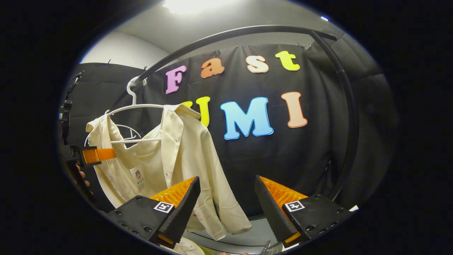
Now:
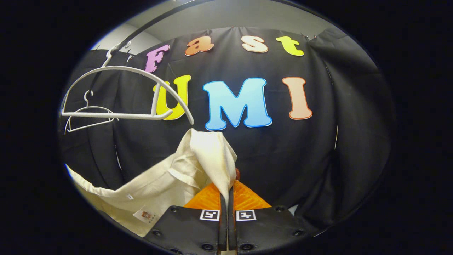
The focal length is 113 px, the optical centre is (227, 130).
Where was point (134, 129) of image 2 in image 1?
hidden
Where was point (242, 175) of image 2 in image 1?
[253, 173]
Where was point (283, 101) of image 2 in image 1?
[282, 113]
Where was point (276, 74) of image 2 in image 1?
[276, 91]
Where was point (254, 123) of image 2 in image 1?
[260, 133]
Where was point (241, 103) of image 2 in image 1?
[249, 119]
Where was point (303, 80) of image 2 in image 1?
[298, 94]
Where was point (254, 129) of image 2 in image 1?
[260, 137]
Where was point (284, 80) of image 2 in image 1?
[282, 96]
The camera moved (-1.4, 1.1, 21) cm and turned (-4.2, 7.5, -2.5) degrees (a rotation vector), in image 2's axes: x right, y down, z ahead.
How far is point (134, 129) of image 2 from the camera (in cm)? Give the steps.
In image 1: hidden, so can't triangulate
Depth ≈ 66.3 cm
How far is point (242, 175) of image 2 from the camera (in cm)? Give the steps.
In image 1: (253, 173)
Lens distortion: too large to triangulate
Depth ≈ 64.2 cm
